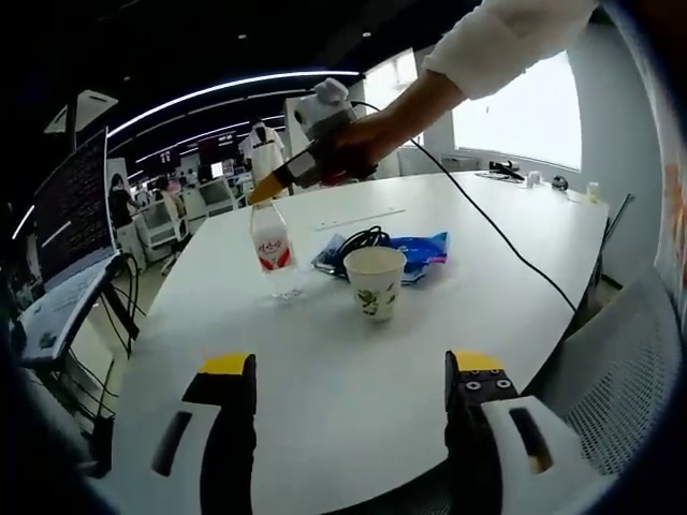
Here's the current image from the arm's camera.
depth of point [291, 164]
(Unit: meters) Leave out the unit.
0.249
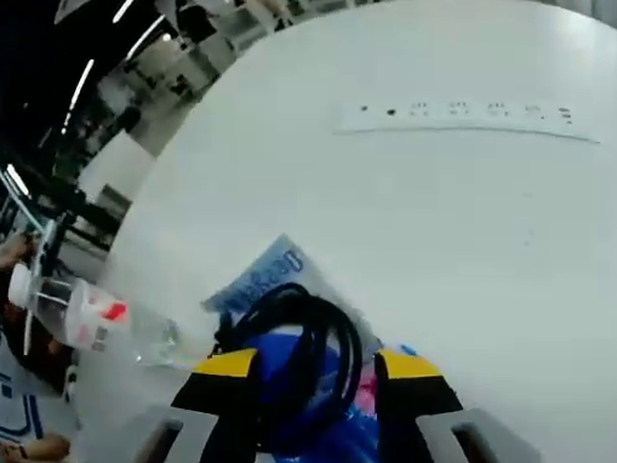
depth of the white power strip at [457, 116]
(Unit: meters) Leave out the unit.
0.205
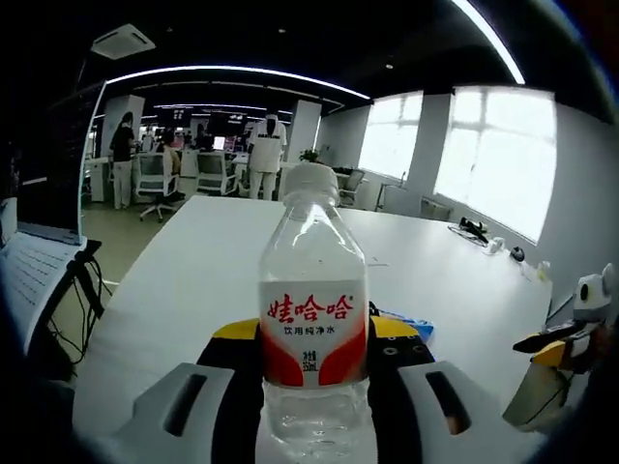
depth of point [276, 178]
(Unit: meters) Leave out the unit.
3.066
